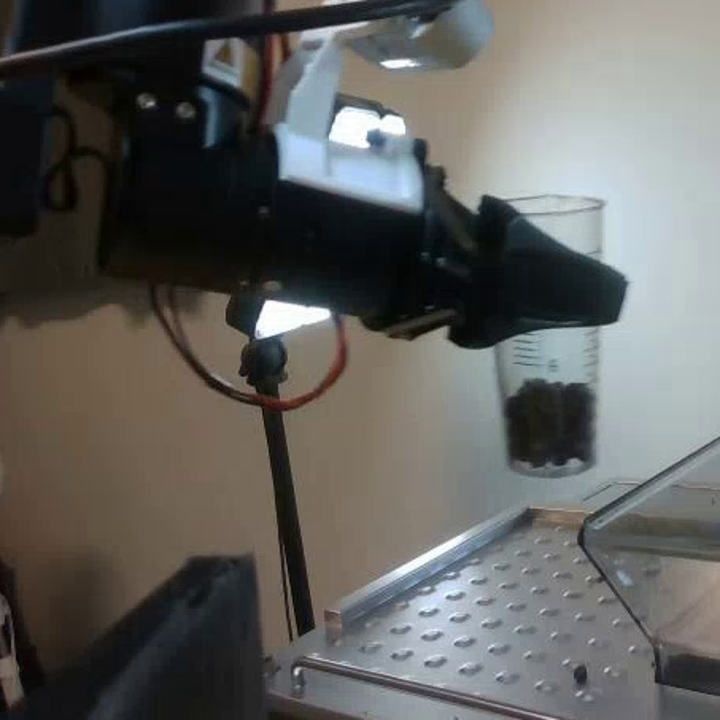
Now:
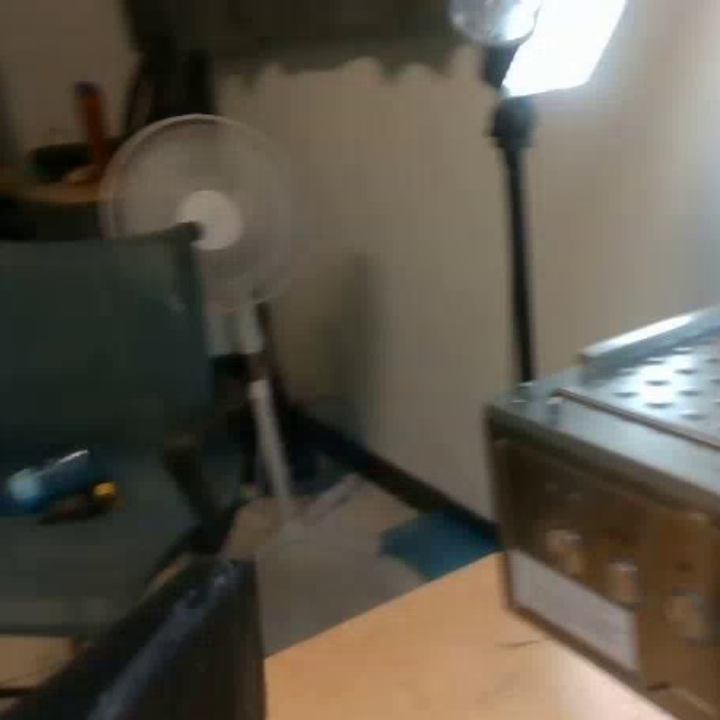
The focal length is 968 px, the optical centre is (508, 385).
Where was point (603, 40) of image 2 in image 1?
hidden
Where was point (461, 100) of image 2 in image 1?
[216, 339]
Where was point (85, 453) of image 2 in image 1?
out of view
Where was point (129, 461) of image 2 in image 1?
out of view
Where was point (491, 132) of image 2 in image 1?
[247, 371]
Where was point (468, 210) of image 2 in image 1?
[234, 443]
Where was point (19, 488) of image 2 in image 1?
out of view
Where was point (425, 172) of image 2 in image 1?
[185, 411]
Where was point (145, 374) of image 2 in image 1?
out of view
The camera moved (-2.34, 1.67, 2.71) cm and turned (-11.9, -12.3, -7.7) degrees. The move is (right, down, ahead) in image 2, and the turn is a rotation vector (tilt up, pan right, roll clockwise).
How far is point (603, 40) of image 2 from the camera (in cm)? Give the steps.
Same point in image 1: hidden, so can't triangulate
Depth by eye ≈ 122.6 cm
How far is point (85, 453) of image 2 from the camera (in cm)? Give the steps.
Same point in image 1: out of view, so can't triangulate
Depth by eye ≈ 167.6 cm
